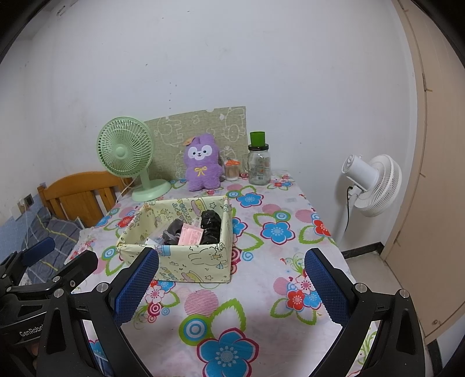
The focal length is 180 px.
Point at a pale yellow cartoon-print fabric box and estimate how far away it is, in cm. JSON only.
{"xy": [192, 267], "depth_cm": 27.0}
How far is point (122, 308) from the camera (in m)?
0.060
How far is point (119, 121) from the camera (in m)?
0.449
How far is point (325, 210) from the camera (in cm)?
86.0
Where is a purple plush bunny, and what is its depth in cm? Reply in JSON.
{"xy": [202, 162], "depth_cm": 62.7}
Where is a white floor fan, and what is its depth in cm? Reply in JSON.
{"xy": [369, 186], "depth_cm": 57.7}
